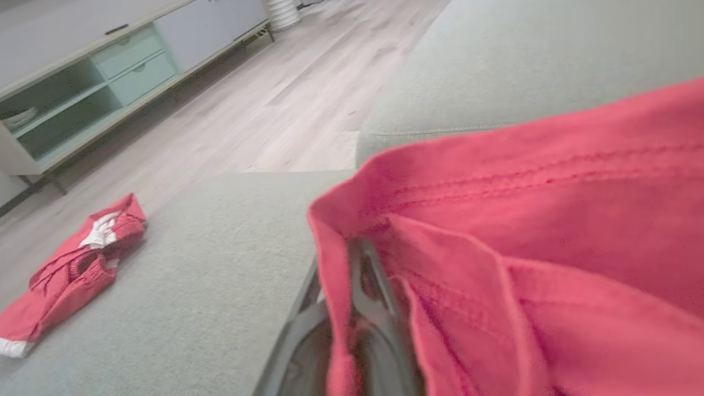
camera range to pixel column 323, row 93 (cm) ... 181.3
Euclidean distance pixel column 120, row 162 to pixel column 150, row 391 (cm) ... 197.5
distance pixel column 142, row 384 to pixel column 161, row 44 (cm) ... 239.5
pixel column 654, row 50 camera distance (cm) ... 50.2
range offset pixel column 120, row 162 behind pixel column 142, row 384 (cm) ... 165.4
farther from viewpoint pixel column 150, row 391 vs pixel column 195, row 212 ... pixel column 195, row 212
estimated 3D distance, pixel column 654, row 50 to pixel column 195, row 212 (cm) ... 62.4
